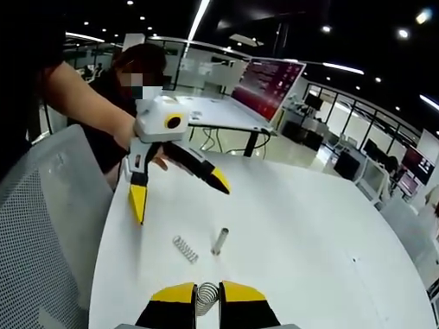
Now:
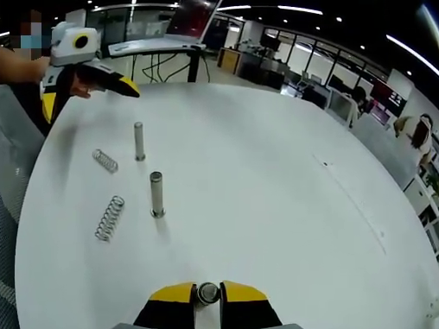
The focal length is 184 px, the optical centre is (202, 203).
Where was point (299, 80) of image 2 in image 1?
[336, 142]
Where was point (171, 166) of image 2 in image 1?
[241, 265]
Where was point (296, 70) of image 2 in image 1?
[335, 131]
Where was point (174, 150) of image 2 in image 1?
[243, 248]
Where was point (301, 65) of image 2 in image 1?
[339, 125]
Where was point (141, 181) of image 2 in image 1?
[217, 277]
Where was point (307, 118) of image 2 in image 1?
[345, 205]
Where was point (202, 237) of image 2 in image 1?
hidden
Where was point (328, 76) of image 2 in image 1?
[364, 139]
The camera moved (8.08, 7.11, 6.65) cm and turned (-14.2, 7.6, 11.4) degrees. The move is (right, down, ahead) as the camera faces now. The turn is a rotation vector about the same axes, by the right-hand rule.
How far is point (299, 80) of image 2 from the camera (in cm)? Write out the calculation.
In image 1: (336, 142)
Lens distortion: too large to triangulate
Depth ≈ 388.7 cm
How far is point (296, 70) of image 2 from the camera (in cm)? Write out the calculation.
In image 1: (335, 131)
Lens distortion: too large to triangulate
Depth ≈ 393.7 cm
